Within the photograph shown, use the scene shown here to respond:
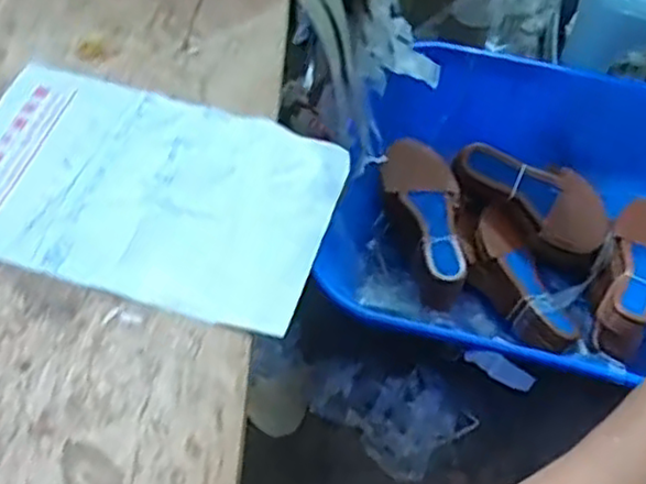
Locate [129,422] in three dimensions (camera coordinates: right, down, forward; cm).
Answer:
(-8.8, 8.3, 35.0)

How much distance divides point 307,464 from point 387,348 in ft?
0.651

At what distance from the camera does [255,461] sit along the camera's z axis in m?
1.031

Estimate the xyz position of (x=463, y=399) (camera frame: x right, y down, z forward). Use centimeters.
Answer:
(20.1, 22.6, 107.0)

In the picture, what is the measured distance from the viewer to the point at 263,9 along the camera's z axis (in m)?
0.495

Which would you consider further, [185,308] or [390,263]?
[390,263]

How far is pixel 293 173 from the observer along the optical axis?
419mm

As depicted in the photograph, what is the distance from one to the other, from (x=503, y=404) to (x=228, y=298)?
31.02 inches

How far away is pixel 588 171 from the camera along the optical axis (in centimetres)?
125.1

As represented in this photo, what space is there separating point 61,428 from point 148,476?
0.156ft

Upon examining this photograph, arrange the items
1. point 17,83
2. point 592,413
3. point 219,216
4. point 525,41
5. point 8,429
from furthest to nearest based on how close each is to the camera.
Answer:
point 525,41 > point 592,413 > point 17,83 > point 219,216 > point 8,429

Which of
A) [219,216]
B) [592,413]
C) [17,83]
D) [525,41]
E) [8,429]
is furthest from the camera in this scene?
[525,41]

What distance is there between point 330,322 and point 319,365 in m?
0.064

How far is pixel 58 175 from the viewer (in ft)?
1.394

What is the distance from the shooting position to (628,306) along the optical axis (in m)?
1.034

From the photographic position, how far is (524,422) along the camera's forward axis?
3.492ft

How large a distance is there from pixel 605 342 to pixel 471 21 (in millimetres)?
786

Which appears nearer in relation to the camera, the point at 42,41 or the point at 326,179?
the point at 326,179

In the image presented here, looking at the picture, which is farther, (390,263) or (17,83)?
(390,263)

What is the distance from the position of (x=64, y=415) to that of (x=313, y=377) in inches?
29.14

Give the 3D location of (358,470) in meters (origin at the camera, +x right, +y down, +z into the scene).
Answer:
(0.049, 0.315, 1.040)

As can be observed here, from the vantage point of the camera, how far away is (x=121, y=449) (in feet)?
1.128

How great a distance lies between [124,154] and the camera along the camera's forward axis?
43.0cm
